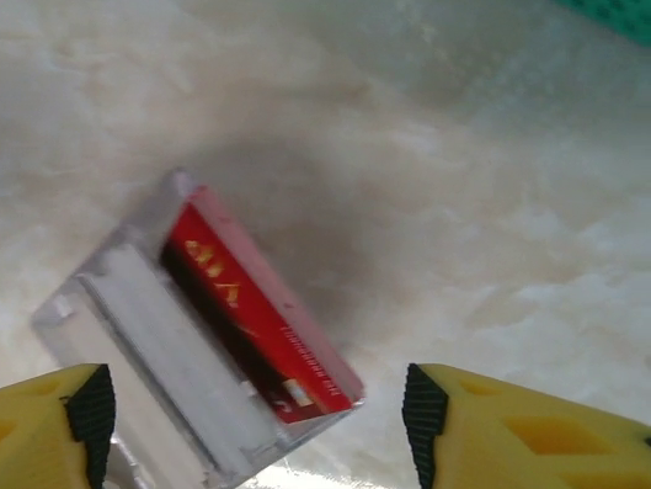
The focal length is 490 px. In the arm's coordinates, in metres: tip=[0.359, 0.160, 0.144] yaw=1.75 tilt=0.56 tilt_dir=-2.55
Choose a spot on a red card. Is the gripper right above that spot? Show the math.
Red card: pixel (260, 312)
Going straight down, the gripper lands at: (306, 325)
Error right in the picture: about -0.016 m
Error up in the picture: about 0.003 m
Picture right, in the arm's axes = (cos(yaw), sin(yaw)) = (cos(1.75), sin(1.75)) = (-0.178, 0.984)
Picture up, in the arm's axes = (-sin(yaw), cos(yaw)) = (-0.984, -0.178)
Move = error right * picture right + error up * picture up = -0.016 * (-0.178, 0.984) + 0.003 * (-0.984, -0.178) = (0.000, -0.016) m
New position = tip + move = (0.359, 0.160) + (0.000, -0.016) = (0.359, 0.144) m
Length of the move = sqrt(0.000^2 + (-0.016)^2) = 0.016 m
Lined up (within 0.02 m)? 0.016 < 0.02, so yes
